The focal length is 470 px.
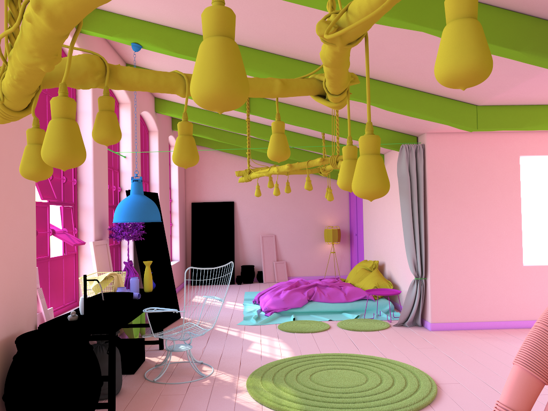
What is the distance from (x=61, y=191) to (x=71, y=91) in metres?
1.26

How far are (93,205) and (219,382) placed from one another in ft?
8.45

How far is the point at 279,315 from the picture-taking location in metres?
8.26

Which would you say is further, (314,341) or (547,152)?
(547,152)

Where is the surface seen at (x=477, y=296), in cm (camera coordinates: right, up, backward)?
(301, -127, -704)

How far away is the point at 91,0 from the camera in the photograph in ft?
3.15

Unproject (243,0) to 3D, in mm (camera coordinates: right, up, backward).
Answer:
(-271, 1854, -4186)

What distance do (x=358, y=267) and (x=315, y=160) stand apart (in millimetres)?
4089

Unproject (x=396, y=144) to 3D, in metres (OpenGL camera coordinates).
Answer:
(1.90, 1.04, -7.37)

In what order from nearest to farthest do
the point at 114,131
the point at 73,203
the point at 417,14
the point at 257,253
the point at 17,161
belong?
the point at 114,131 < the point at 417,14 < the point at 17,161 < the point at 73,203 < the point at 257,253

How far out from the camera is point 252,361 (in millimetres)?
5681

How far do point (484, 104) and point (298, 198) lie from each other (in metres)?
7.94

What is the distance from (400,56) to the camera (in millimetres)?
4563

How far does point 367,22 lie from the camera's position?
3.84 feet

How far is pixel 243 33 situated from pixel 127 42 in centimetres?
136

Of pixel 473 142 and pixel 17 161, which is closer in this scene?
pixel 17 161

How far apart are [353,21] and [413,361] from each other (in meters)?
5.10

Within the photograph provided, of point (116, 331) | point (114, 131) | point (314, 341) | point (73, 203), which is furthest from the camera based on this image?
point (314, 341)

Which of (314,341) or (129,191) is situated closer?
(314,341)

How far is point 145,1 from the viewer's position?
15.5 ft

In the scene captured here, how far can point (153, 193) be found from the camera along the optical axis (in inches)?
322

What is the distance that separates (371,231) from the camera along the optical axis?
10606 millimetres

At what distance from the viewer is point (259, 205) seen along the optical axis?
1298 cm
